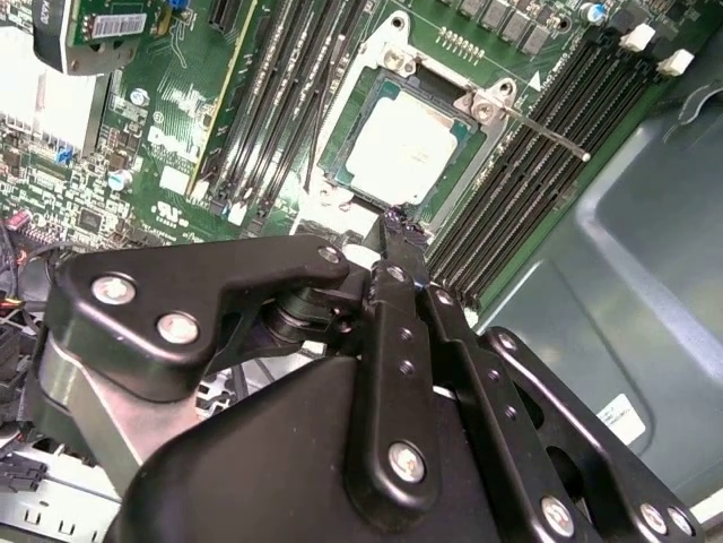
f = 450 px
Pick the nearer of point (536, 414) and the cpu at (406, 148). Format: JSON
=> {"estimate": "point (536, 414)"}
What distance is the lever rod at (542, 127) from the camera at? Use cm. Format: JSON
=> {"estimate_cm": 20.4}
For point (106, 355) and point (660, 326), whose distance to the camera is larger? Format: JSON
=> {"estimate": "point (660, 326)"}
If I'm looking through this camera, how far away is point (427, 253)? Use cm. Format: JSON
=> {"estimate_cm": 24.4}
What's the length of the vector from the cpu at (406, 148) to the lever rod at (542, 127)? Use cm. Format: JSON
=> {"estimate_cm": 6.3}
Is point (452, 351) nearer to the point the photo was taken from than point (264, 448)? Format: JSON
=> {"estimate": false}
